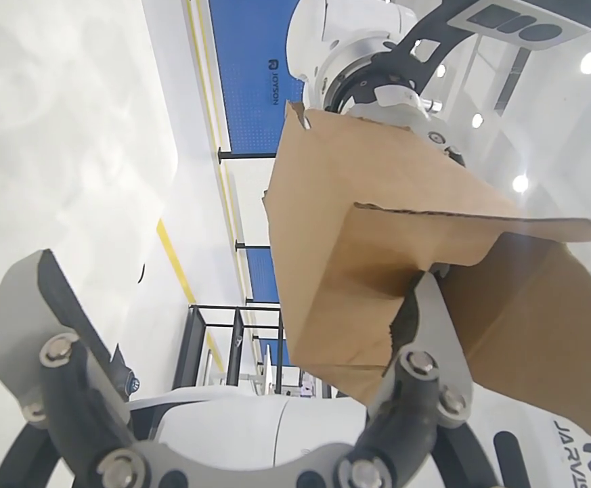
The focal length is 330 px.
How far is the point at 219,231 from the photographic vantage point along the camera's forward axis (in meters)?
3.501

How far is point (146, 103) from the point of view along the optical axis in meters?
0.446

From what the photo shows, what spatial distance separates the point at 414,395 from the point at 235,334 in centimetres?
247.1

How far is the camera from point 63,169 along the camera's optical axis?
0.882ft

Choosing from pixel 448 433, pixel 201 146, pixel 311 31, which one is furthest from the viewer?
pixel 201 146

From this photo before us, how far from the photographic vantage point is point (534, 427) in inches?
13.62

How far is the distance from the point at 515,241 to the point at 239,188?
3934 millimetres

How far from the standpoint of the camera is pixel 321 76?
10.33 inches

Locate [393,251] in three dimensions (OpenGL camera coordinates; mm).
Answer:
(33, -3, -115)

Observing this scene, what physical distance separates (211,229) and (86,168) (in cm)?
296.5

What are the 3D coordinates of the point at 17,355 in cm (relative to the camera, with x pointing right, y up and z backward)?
(-6.5, -2.6, -6.5)

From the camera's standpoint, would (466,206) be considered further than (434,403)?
Yes

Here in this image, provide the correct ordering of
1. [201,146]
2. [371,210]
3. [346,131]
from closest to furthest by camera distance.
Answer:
[371,210] < [346,131] < [201,146]

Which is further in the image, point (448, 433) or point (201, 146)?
point (201, 146)

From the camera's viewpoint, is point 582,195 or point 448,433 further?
point 582,195

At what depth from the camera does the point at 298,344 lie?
0.449ft

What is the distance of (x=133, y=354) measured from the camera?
1.550m

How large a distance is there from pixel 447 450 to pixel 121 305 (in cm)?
40.5

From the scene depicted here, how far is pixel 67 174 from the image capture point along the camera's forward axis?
0.900 feet

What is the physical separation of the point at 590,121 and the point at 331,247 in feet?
15.244

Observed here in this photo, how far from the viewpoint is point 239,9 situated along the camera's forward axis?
257.3 centimetres

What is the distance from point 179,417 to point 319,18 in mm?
534

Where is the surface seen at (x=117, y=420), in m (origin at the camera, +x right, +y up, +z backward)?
(-0.041, -0.041, -0.067)
